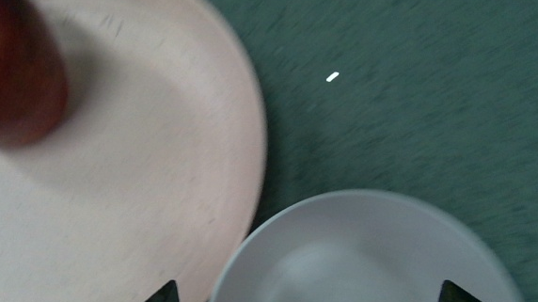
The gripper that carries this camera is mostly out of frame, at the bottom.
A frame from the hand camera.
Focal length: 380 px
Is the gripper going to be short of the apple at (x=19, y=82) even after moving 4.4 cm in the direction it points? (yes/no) Yes.
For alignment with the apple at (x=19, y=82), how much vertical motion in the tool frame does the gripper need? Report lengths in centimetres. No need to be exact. 3 cm up.
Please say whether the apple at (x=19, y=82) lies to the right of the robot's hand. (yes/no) No.
